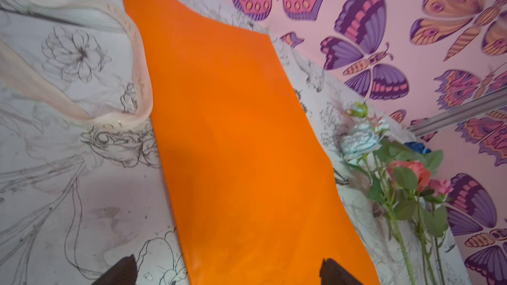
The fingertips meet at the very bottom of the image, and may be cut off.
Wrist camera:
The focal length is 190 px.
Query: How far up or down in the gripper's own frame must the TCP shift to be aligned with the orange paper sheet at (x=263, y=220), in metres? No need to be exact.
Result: down: 0.08
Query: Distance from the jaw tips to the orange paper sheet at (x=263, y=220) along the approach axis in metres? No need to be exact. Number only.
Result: 0.12
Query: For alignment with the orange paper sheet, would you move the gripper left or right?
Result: right
